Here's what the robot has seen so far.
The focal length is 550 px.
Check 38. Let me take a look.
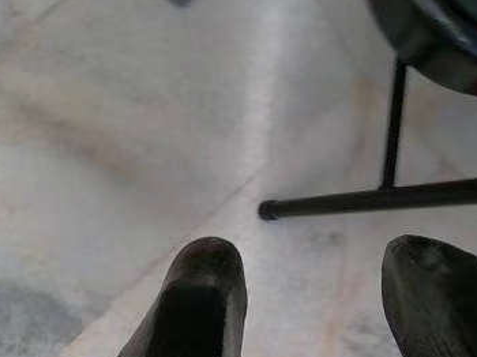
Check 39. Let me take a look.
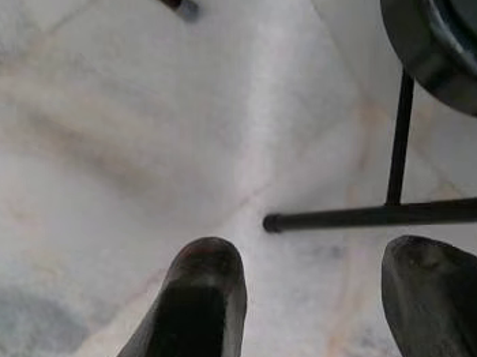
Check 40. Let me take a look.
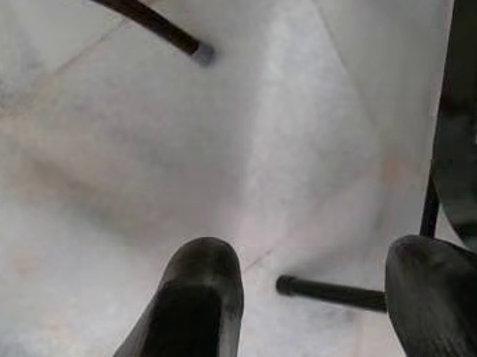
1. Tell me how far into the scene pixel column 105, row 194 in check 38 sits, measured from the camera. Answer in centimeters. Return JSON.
{"answer_cm": 65.9}
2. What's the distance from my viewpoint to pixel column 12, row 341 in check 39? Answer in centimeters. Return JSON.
{"answer_cm": 62.8}
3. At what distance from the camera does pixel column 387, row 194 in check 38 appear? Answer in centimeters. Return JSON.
{"answer_cm": 49.7}
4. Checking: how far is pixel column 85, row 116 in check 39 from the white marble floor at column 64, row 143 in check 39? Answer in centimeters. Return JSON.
{"answer_cm": 4.2}
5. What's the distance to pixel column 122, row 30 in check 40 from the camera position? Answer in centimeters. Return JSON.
{"answer_cm": 67.6}
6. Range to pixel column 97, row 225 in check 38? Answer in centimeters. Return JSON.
{"answer_cm": 65.2}
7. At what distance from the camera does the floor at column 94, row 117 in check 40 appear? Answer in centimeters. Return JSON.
{"answer_cm": 65.8}
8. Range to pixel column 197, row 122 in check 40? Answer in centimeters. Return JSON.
{"answer_cm": 66.5}
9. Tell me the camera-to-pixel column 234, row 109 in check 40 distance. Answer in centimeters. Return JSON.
{"answer_cm": 67.1}
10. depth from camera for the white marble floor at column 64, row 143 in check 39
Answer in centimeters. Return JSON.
{"answer_cm": 67.8}
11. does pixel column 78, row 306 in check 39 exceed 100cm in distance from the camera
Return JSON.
{"answer": false}
